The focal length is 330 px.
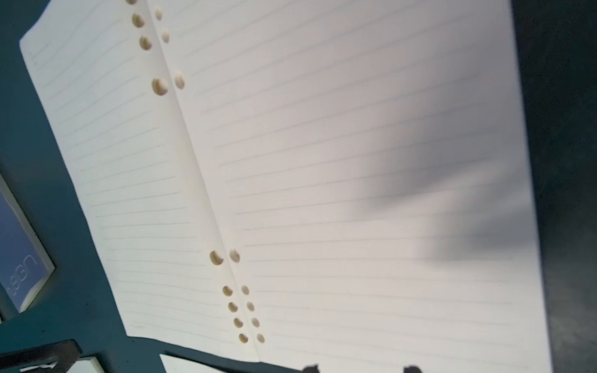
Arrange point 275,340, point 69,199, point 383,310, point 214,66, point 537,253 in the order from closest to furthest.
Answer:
point 537,253, point 383,310, point 214,66, point 275,340, point 69,199

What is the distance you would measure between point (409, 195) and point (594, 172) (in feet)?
0.187

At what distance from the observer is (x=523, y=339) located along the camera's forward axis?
0.338 feet

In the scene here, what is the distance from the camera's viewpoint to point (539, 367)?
10.2 centimetres

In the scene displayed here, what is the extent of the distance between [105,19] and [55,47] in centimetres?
6.1

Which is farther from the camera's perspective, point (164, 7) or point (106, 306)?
point (106, 306)

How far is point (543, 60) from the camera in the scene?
0.086 m

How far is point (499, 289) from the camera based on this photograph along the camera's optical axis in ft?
0.343

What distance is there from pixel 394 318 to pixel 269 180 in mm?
81

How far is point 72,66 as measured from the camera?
0.227 m

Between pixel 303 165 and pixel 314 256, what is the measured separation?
0.130 feet

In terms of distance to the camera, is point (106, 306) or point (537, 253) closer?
point (537, 253)

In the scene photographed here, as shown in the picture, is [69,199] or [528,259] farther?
[69,199]

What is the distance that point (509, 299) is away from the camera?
4.08 inches

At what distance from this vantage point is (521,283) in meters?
0.100

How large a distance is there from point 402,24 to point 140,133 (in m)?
0.157

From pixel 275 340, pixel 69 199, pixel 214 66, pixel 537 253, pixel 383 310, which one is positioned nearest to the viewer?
pixel 537 253

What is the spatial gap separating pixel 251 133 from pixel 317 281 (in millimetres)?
71

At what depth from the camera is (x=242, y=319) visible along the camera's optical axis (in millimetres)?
193

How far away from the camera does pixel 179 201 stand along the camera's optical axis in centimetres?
19.8

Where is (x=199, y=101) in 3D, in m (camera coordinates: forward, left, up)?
(0.170, 0.046, 0.037)

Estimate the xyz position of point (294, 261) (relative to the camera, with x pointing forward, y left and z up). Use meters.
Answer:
(0.159, 0.001, -0.034)

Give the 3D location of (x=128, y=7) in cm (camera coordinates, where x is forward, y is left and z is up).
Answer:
(18.3, 8.1, 8.1)
